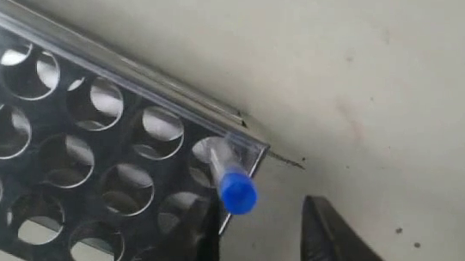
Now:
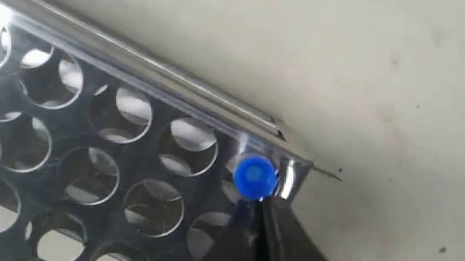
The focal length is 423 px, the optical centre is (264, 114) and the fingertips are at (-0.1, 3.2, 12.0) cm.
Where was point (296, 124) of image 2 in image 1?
[261, 117]
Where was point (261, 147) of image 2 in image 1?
[225, 133]
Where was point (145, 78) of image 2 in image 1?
[117, 72]
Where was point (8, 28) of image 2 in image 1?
out of view
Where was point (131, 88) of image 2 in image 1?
[103, 79]
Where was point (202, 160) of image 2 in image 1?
[170, 146]
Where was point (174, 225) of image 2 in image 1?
[145, 204]
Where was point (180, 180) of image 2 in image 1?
[150, 164]
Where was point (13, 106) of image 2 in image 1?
out of view
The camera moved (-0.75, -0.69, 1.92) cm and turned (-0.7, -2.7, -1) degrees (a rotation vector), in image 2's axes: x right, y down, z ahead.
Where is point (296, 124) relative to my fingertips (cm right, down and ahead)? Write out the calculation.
Match in image 1: (261, 117)
Lens distortion: small
Without the rotation = (261, 117) rotated by (0.7, 2.7, 1) degrees = (281, 112)
Shift in x = 281 - 296 = -15 px
Pixels from centre = 281 - 264 = 17 px
Depth = (focal length * move right - pixels from centre * move ahead) / shift = (423 * (-0.75) - 17 * 1.92) / (-15) = (-317.25 - 32.64) / (-15) = -349.89 / (-15) = 23.3 cm
Right of the camera = (x - centre x) * depth / focal length = (296 - 264) * 23.3 / 423 = 1.8 cm
Down from the camera = (y - centre y) * depth / focal length = (124 - 114) * 23.3 / 423 = 0.6 cm
From the fingertips = (right, down, depth) - fingertips = (1.8, 0.6, 23.3) - (-0.1, 3.2, 12.0) = (1.9, -2.6, 11.3) cm
Between the fingers? no
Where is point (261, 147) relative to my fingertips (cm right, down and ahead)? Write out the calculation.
Match in image 1: (225, 133)
Lens distortion: small
Without the rotation = (225, 133) rotated by (0.7, 2.7, 1) degrees = (245, 127)
Shift in y = 127 - 147 = -20 px
Pixels from centre = 127 - 114 = 13 px
Depth = (focal length * move down - pixels from centre * move ahead) / shift = (423 * (-0.69) - 13 * 1.92) / (-20) = (-291.87 - 24.96) / (-20) = -316.83 / (-20) = 15.8 cm
Right of the camera = (x - centre x) * depth / focal length = (261 - 264) * 15.8 / 423 = -0.1 cm
Down from the camera = (y - centre y) * depth / focal length = (147 - 114) * 15.8 / 423 = 1.2 cm
From the fingertips = (right, down, depth) - fingertips = (-0.1, 1.2, 15.8) - (-0.1, 3.2, 12.0) = (0.0, -2.0, 3.8) cm
Between the fingers? no
